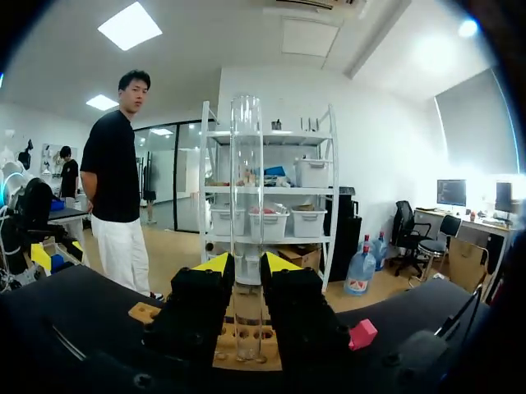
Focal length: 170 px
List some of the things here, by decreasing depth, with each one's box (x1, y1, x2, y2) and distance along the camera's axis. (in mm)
1. blue water bottle: [357, 235, 375, 255]; 1534 mm
2. white metal shelf: [206, 131, 332, 146]; 1518 mm
3. blue water bottle: [373, 231, 388, 271]; 1503 mm
4. white metal shelf: [205, 186, 333, 195]; 1418 mm
5. white plastic bin: [210, 206, 246, 236]; 1396 mm
6. white plastic bin: [295, 158, 331, 188]; 1351 mm
7. white plastic bin: [292, 209, 327, 238]; 1349 mm
8. white metal shelf: [205, 232, 331, 245]; 1348 mm
9. cardboard box: [278, 244, 321, 273]; 1341 mm
10. white plastic bin: [249, 213, 289, 242]; 1283 mm
11. blue water bottle: [344, 245, 376, 296]; 1192 mm
12. white plastic bin: [245, 255, 261, 285]; 97 mm
13. white metal shelf: [235, 275, 261, 286]; 97 mm

